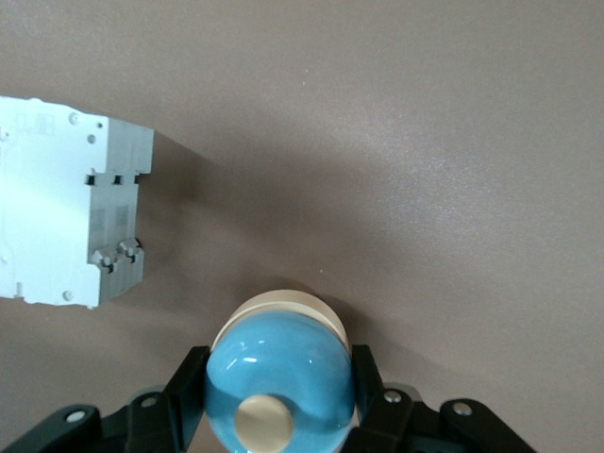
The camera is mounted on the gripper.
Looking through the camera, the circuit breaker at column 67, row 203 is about 5.3 in away.
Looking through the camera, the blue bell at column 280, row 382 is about 4.7 in away.
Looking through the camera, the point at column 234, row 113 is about 6.3 in away.
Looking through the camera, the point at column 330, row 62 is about 6.1 in away.
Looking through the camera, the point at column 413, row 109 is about 6.1 in away.
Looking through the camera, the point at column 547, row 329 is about 6.5 in away.
